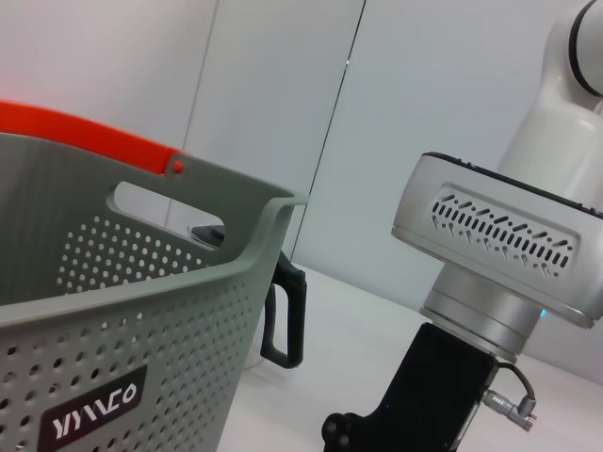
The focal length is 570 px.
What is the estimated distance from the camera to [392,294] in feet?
3.024

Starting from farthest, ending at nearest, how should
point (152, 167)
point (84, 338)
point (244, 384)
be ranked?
point (244, 384) > point (152, 167) > point (84, 338)

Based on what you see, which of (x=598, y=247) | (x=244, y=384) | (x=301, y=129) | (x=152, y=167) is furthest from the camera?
(x=301, y=129)

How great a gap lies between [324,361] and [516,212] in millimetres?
358

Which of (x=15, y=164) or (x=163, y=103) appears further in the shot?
(x=163, y=103)

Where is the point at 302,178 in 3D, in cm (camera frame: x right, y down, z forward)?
(1.2, -8.4, 93.6)

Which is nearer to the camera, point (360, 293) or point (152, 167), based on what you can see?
point (152, 167)

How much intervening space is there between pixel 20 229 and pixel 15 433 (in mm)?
290

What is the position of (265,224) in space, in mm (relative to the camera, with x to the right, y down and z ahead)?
(-17, -3, 320)

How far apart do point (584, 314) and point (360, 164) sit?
0.670m

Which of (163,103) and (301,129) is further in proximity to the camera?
(301,129)

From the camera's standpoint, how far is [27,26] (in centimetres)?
44.0

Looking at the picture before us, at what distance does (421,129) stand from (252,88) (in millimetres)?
294

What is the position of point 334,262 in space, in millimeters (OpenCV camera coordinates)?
(66, 55, 962)

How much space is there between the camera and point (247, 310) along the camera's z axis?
0.350 metres

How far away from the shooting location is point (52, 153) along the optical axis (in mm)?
460

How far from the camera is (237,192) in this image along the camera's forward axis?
0.410 metres

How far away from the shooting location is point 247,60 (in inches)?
27.81

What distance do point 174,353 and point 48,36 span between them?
1.014 feet

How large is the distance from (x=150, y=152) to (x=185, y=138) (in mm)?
207

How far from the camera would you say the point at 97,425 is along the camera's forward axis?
0.804 feet

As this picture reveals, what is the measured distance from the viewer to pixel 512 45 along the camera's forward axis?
82.8 cm

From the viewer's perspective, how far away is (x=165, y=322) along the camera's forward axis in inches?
10.40
